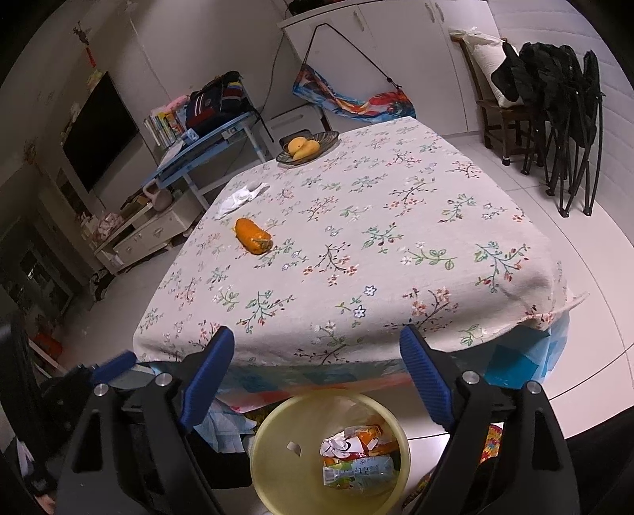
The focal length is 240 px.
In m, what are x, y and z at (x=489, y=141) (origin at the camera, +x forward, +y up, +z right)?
(1.003, 0.718, 0.993)

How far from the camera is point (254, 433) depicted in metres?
0.427

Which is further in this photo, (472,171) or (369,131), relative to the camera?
(369,131)

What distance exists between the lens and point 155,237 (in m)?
1.653

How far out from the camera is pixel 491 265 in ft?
0.467

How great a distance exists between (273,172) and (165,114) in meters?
1.433

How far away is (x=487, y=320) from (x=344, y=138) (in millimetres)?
482

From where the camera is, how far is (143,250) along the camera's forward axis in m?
1.773

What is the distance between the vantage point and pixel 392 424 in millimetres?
237

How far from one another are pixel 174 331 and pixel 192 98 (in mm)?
1363

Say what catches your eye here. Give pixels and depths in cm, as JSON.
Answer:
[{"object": "blue desk", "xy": [206, 139], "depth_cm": 99.2}, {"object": "crumpled white tissue", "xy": [238, 198], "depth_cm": 43.2}, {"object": "flowered tablecloth", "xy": [377, 238], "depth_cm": 22.0}, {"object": "orange wrapper", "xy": [253, 236], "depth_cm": 28.7}]

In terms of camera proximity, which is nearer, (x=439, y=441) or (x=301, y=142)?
(x=439, y=441)

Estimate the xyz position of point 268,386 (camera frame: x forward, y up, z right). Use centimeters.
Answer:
(30.2, -16.6, -6.6)

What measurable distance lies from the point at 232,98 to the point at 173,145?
1.866 feet

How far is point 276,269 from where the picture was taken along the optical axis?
24.8 cm

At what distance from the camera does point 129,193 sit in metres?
1.775

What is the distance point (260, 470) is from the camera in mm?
249

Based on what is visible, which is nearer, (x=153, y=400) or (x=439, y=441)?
(x=153, y=400)
